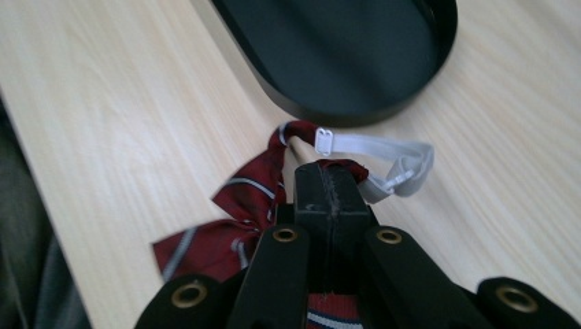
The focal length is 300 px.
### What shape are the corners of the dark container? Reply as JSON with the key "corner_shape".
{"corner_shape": "rounded"}

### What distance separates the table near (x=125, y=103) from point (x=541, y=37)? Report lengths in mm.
335 mm

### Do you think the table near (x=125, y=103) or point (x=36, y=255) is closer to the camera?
the table near (x=125, y=103)

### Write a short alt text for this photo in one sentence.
A black robot gripper reaches over a light wood-grained surface, holding striped fabric with a white strap.

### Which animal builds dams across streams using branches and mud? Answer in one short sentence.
Beavers build dams across streams using branches and mud.

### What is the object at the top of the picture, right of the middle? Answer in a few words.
A black open tray

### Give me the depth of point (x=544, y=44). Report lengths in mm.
232 mm

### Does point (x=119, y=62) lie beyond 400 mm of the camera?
no

